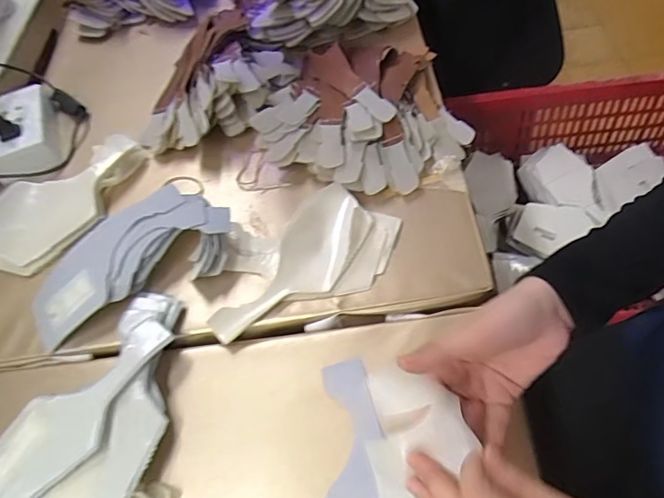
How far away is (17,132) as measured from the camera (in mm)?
602

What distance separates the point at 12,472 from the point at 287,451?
0.209 meters

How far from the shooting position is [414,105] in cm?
54.4

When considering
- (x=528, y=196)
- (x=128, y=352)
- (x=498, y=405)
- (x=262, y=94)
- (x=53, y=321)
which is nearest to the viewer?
(x=498, y=405)

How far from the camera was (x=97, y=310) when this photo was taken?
1.566ft

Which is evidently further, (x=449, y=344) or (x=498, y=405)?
(x=498, y=405)

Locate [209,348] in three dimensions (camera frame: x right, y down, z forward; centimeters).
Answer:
(-11.0, 9.0, 46.4)

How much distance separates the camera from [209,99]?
1.812ft

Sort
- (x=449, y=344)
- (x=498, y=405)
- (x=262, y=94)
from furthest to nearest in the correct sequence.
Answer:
(x=262, y=94) > (x=498, y=405) > (x=449, y=344)

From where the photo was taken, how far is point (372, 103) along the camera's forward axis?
524 mm

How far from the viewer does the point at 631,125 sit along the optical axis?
0.835 m

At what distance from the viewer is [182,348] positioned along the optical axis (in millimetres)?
470

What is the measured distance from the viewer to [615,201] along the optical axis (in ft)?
2.621

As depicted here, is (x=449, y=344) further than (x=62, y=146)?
No

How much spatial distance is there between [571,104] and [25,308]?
0.814 meters

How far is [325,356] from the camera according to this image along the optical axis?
0.441 meters

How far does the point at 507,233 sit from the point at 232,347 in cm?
49.4

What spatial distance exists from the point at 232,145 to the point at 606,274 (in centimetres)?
41.5

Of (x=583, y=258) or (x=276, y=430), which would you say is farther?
(x=276, y=430)

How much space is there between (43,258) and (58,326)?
0.094 m

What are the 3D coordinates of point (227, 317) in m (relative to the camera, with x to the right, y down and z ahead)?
(-0.093, 0.061, 0.458)

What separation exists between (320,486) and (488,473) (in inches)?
5.83

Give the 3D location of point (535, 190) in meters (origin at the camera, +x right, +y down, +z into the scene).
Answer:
(0.356, -0.102, 0.844)
